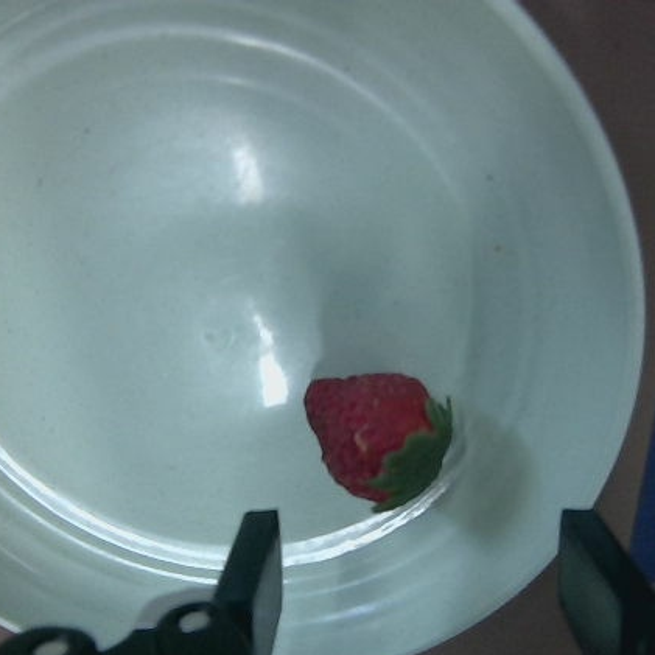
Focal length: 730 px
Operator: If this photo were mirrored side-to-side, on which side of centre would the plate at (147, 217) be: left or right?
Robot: right
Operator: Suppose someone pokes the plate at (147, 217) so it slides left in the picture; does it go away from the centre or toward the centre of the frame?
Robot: away from the centre
